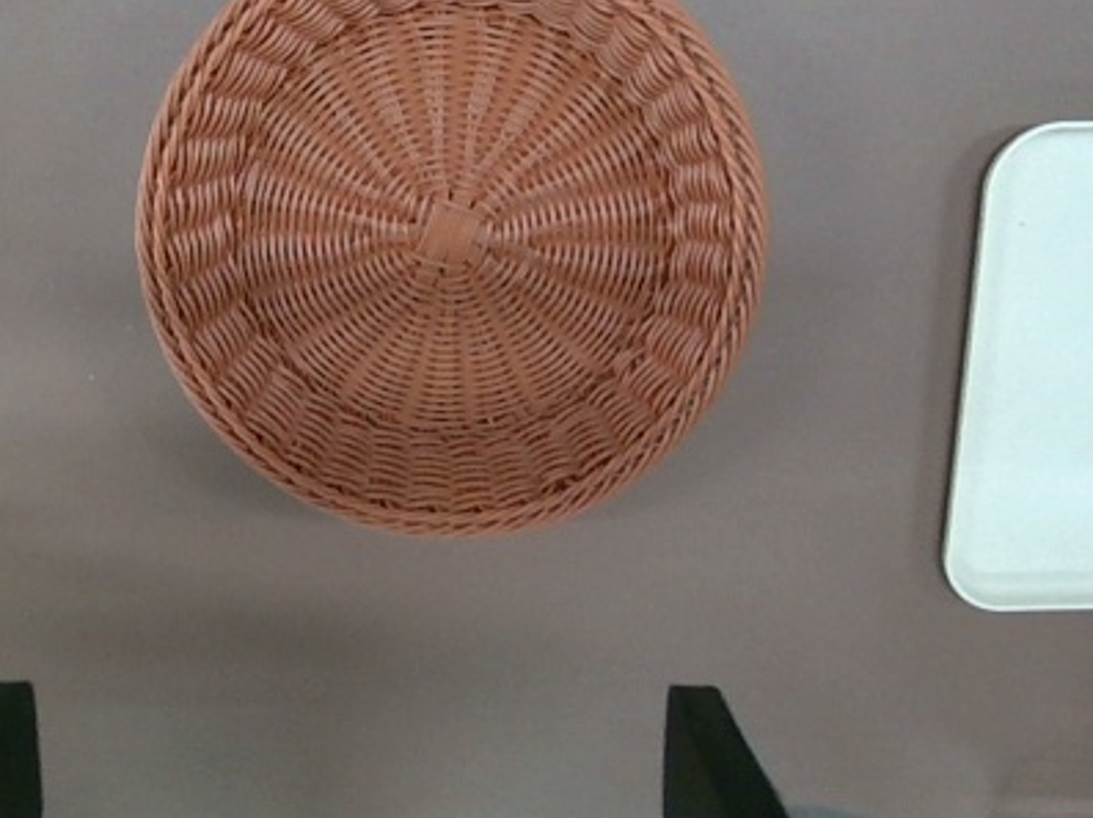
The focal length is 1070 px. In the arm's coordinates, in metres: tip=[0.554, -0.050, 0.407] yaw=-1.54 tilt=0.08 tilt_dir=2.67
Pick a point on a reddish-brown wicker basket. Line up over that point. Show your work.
Reddish-brown wicker basket: at (452, 221)
Spot straight below the gripper: (442, 278)
Offset right in the image ≈ 0.006 m
Offset up in the image ≈ 0.029 m
Image right, in the arm's axes = (cos(yaw), sin(yaw)) = (cos(-1.54), sin(-1.54)) = (0.031, -1.000)
Image up, in the arm's axes = (-sin(yaw), cos(yaw)) = (1.000, 0.031)
Move = offset right × image right + offset up × image up = 0.006 × (0.031, -1.000) + 0.029 × (1.000, 0.031) = (0.029, -0.005) m
Target = tip + move = (0.554, -0.050) + (0.029, -0.005) = (0.583, -0.055) m
Distance to move = √(0.029² + (-0.005)²) = 0.029 m
Lined up before moving (within 0.02 m)? 0.029 ≥ 0.02, so no
